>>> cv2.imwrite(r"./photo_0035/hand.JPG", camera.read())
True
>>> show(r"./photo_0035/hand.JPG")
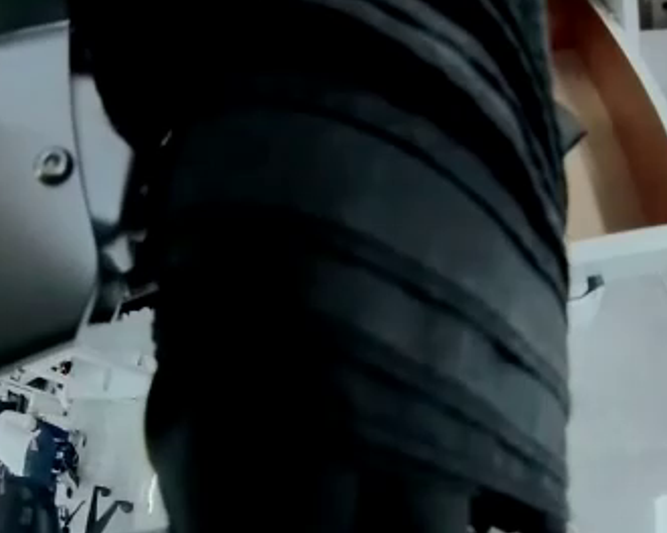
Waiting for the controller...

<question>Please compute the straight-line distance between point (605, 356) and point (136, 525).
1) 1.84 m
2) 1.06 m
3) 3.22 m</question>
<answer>1) 1.84 m</answer>
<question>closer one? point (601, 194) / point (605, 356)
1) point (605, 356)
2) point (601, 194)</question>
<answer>2) point (601, 194)</answer>
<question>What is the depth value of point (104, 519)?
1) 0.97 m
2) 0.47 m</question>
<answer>1) 0.97 m</answer>
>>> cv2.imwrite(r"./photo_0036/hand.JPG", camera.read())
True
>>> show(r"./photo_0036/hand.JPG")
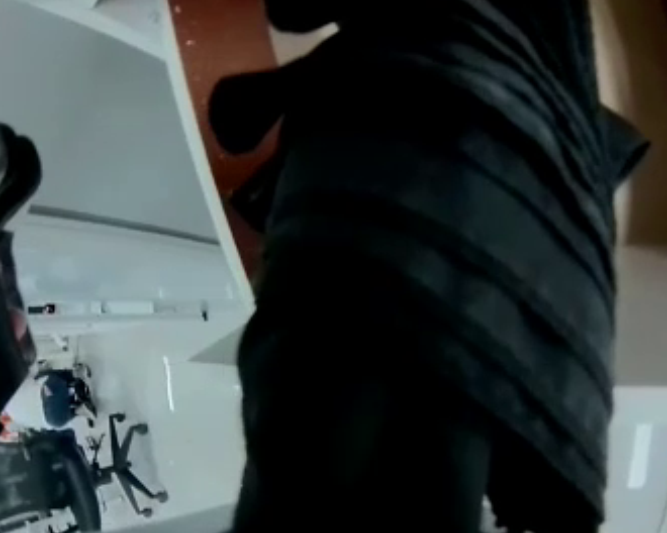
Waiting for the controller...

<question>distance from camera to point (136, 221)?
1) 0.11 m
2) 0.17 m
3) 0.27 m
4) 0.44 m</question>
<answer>4) 0.44 m</answer>
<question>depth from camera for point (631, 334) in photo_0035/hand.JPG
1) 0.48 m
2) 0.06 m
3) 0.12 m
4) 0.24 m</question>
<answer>1) 0.48 m</answer>
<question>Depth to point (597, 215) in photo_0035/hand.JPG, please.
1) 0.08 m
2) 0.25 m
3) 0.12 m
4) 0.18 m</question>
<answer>2) 0.25 m</answer>
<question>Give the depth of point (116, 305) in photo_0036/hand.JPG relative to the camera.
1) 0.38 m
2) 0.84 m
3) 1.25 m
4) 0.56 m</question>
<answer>2) 0.84 m</answer>
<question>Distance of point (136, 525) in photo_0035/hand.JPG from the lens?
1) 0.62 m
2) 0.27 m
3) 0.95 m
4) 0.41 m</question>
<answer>3) 0.95 m</answer>
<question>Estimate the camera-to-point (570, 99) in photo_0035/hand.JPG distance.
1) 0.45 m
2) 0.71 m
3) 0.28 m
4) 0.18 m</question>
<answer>3) 0.28 m</answer>
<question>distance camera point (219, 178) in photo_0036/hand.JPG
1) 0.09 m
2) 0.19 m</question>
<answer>2) 0.19 m</answer>
